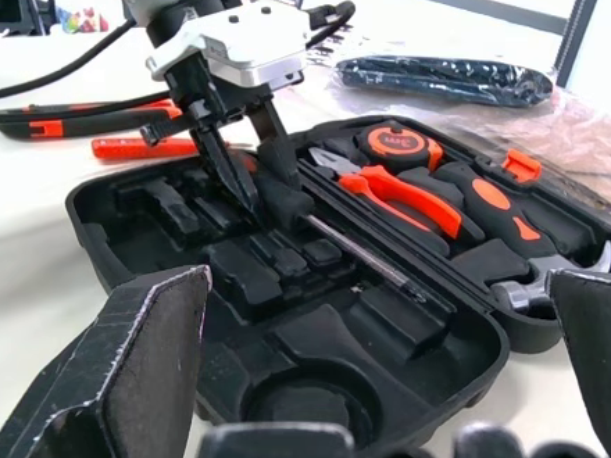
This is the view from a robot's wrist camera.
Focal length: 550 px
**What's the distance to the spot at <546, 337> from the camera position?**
11.3 inches

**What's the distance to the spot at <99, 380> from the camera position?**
2.4 inches

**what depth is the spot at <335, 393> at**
9.6 inches

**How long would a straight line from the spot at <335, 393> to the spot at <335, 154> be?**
8.7 inches

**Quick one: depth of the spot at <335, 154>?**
16.6 inches

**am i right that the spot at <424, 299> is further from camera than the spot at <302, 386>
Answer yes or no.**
yes

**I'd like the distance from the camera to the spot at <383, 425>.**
8.9 inches

